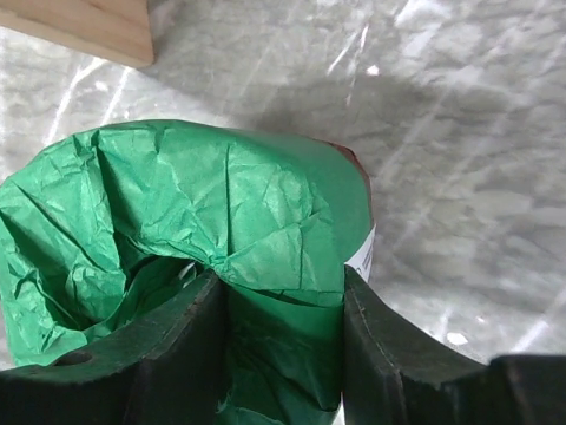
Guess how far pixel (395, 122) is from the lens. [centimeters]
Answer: Close to 23.1 centimeters.
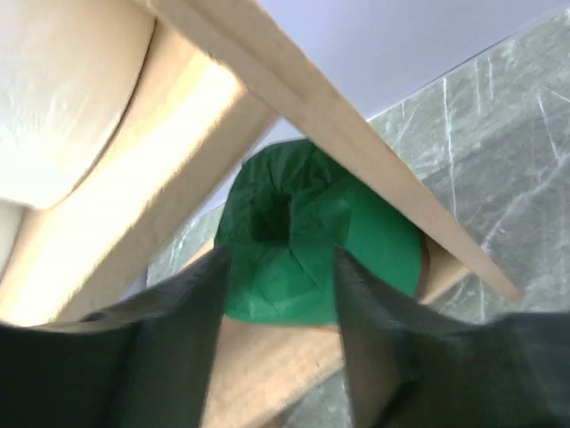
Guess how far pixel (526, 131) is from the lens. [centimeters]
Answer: Close to 44.0 centimeters.
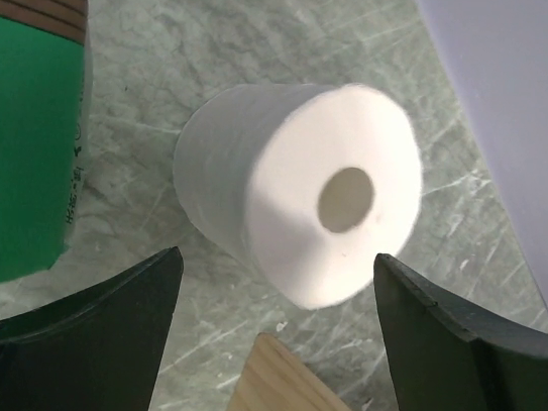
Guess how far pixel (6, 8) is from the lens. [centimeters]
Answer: Close to 11.4 centimeters.
